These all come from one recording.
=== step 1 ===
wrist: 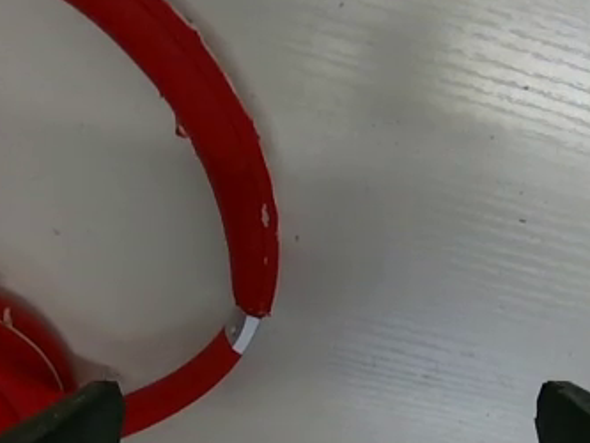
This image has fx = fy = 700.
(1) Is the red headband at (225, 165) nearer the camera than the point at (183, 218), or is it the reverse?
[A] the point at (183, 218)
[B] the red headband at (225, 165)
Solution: [B] the red headband at (225, 165)
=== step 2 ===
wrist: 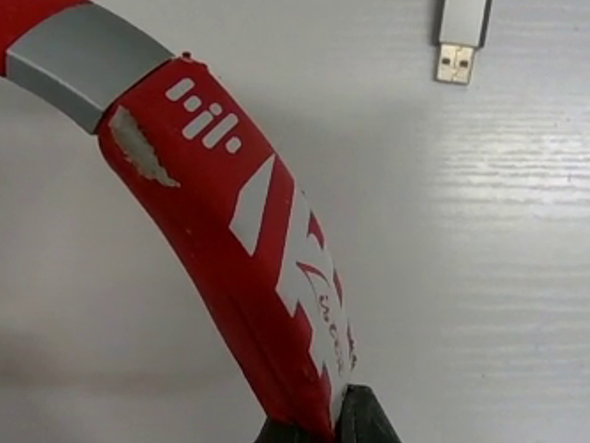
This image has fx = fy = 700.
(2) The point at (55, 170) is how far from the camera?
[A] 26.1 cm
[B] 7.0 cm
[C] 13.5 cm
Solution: [A] 26.1 cm
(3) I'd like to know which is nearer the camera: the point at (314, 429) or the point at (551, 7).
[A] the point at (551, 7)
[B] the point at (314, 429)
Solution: [B] the point at (314, 429)
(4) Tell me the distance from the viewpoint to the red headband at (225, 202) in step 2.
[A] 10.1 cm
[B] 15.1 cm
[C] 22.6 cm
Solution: [A] 10.1 cm
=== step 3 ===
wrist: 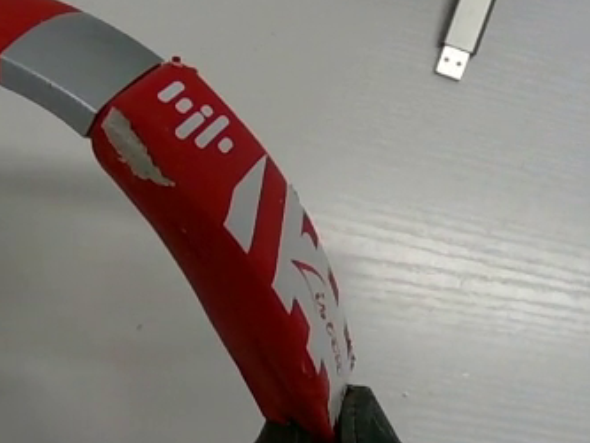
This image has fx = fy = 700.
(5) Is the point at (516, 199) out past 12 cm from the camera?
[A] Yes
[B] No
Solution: [A] Yes
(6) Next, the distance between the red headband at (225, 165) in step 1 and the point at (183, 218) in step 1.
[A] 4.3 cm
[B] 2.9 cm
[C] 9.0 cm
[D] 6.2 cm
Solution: [A] 4.3 cm
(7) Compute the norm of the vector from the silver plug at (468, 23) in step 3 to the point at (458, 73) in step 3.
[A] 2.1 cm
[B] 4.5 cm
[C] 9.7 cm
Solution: [A] 2.1 cm
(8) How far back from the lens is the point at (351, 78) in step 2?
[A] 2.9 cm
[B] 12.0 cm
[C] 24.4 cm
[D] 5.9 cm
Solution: [C] 24.4 cm
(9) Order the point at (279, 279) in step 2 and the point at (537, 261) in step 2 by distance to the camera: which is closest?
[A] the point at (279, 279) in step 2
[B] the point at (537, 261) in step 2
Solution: [A] the point at (279, 279) in step 2
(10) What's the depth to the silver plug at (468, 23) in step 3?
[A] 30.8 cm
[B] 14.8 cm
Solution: [A] 30.8 cm
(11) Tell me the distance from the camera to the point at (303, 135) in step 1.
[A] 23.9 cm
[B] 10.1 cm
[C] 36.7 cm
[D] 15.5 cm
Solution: [A] 23.9 cm
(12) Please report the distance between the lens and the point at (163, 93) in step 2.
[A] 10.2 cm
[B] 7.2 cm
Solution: [A] 10.2 cm
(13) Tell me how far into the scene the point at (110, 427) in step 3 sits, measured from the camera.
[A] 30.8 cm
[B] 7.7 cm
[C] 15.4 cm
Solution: [A] 30.8 cm
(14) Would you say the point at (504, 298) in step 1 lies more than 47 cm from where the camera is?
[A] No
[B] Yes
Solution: [A] No
